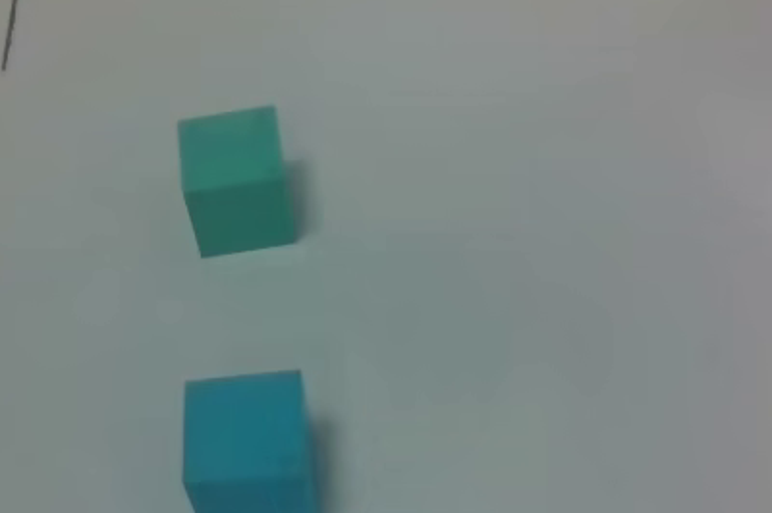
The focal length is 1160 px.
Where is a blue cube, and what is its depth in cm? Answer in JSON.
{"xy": [253, 454], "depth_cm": 37.0}
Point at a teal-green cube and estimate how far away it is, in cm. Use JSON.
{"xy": [234, 178], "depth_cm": 45.5}
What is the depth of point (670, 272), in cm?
45.3
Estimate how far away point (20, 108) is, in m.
0.563
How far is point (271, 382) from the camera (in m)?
0.386
